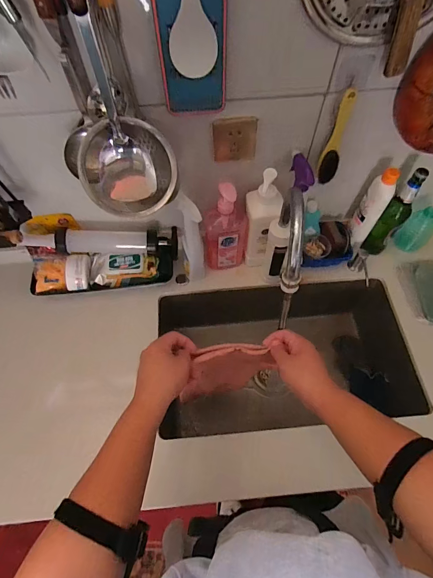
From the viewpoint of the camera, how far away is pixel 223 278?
88.0 cm

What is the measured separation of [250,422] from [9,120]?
0.898m

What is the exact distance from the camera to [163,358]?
19.30 inches

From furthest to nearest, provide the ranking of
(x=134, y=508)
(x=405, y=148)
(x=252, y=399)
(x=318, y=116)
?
(x=252, y=399) > (x=405, y=148) > (x=318, y=116) > (x=134, y=508)

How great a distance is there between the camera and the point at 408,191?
0.718 metres

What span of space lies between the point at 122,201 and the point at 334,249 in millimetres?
546

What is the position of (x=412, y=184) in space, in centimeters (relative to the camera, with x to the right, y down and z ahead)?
(42.7, -22.7, 70.6)

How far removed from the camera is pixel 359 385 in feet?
3.137

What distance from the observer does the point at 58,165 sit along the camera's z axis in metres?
0.664

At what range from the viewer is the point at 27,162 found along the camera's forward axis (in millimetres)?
651

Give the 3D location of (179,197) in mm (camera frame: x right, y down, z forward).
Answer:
(-78, -192, 684)

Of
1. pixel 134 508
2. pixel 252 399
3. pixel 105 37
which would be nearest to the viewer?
pixel 134 508

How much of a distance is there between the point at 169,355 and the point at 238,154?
43.4 centimetres

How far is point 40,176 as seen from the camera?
68.4 cm

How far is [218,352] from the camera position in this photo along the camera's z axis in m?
0.562

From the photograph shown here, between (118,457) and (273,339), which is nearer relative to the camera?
(118,457)

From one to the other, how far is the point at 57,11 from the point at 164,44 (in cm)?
14.1

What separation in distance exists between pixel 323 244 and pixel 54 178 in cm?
66.0

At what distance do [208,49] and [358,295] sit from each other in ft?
2.682

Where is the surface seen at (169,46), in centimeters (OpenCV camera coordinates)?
(-6.9, -35.2, 47.0)

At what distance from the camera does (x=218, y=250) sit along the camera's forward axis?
0.793 m

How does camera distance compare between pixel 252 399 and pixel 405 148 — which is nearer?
pixel 405 148

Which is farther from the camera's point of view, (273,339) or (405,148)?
(405,148)
